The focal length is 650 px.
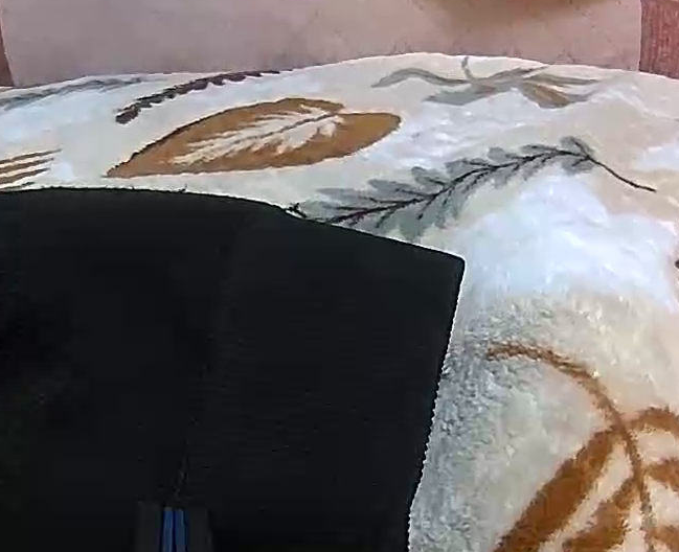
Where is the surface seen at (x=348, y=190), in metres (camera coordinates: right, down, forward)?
(0.005, -0.040, 0.304)

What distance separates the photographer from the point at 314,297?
0.14m

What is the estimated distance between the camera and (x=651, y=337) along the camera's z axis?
17.2 cm

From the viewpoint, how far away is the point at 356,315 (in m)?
0.14

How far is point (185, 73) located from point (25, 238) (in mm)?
411

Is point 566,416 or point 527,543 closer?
point 527,543

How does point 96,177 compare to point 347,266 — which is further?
point 96,177

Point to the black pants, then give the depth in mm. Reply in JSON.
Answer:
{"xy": [72, 404], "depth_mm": 132}

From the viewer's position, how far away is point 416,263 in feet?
0.49

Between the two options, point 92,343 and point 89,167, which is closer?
point 92,343

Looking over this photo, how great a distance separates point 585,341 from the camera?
15.5 cm

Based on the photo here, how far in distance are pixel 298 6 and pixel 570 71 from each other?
24.0 cm

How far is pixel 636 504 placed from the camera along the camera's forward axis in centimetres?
12.3

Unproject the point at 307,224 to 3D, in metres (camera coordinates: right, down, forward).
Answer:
(-0.008, -0.013, 0.158)

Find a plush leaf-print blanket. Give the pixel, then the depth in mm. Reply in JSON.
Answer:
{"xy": [678, 395], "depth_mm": 161}

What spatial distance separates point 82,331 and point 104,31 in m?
0.54

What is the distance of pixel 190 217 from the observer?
0.529 ft

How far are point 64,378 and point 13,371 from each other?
0.01 meters

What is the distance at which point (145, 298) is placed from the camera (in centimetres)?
14.8
